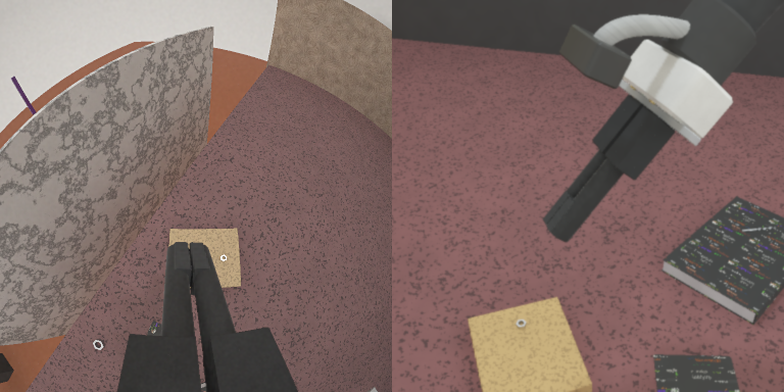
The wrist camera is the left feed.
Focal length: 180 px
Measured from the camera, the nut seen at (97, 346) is 232 mm away.
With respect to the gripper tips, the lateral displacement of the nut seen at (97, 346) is 152 mm left.
